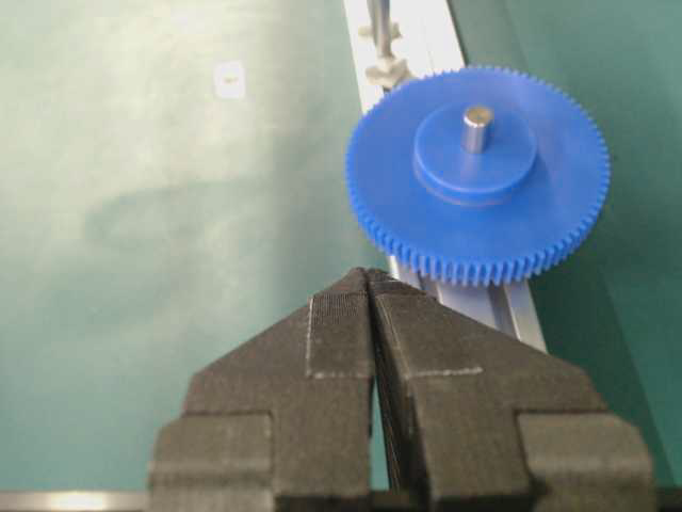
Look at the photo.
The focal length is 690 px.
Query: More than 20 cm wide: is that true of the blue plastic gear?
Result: No
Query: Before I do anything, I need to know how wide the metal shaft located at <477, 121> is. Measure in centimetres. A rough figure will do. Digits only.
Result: 1
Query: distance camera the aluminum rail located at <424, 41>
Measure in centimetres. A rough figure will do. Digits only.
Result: 43
